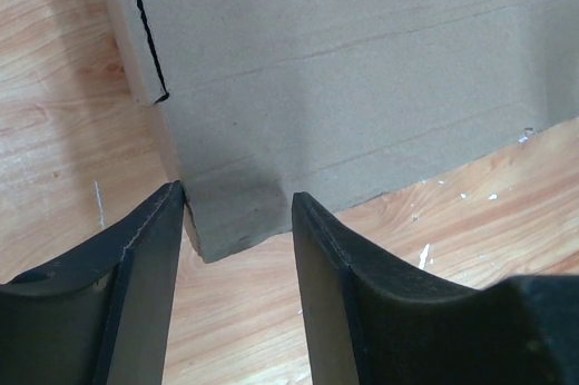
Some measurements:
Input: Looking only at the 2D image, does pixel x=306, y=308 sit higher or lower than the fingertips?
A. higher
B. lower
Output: B. lower
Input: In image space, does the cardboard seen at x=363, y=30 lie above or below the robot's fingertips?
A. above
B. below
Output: A. above
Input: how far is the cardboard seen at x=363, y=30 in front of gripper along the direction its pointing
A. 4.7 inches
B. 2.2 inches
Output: B. 2.2 inches
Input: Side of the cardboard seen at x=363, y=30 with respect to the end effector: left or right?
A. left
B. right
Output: B. right
